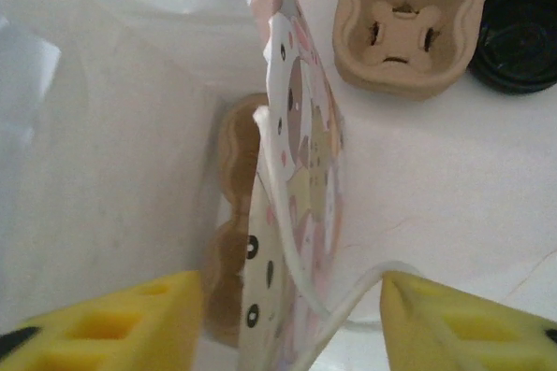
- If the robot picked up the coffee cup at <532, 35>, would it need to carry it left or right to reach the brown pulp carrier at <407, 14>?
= left
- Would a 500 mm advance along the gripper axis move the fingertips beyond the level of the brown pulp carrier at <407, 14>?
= yep
